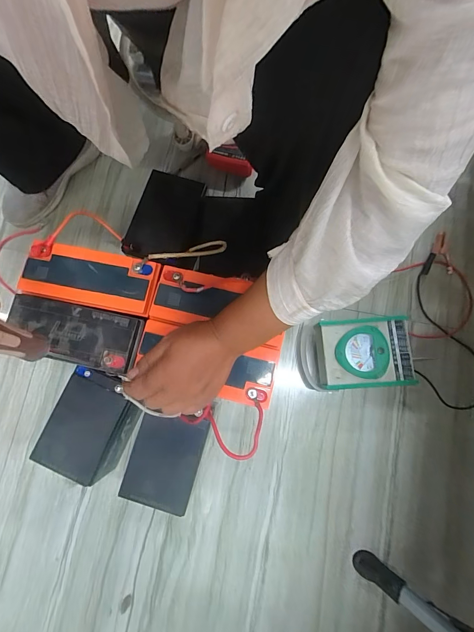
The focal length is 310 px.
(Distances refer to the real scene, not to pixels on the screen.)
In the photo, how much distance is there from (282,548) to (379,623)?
189 mm

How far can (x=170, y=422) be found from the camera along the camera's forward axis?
1.538ft

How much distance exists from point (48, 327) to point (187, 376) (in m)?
0.218

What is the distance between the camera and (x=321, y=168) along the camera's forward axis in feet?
0.796

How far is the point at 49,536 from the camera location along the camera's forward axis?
20.94 inches

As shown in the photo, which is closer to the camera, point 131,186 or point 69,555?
point 69,555

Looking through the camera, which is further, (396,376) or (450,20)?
(396,376)

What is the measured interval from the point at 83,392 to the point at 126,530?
26.1 centimetres

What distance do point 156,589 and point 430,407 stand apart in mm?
566

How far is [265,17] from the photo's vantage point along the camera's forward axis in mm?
126

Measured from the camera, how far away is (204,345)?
0.339 m

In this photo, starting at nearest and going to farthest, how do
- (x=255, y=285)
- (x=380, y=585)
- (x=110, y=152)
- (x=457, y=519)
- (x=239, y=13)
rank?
(x=239, y=13) → (x=255, y=285) → (x=110, y=152) → (x=380, y=585) → (x=457, y=519)

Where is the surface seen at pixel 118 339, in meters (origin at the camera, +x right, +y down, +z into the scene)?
(-0.156, 0.031, 0.413)

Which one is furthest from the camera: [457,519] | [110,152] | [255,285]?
[457,519]

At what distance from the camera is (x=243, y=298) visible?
0.331 meters

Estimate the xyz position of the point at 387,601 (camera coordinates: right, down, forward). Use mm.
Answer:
(241, 456, 498)

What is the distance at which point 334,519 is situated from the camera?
20.75 inches

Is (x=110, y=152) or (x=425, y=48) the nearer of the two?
(x=425, y=48)

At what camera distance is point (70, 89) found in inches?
10.59

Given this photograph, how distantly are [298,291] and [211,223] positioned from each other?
28.0 centimetres

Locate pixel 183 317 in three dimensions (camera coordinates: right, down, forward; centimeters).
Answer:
(-7.1, 0.2, 41.7)

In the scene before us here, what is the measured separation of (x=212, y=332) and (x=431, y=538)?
1.768 feet

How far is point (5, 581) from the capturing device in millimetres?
522
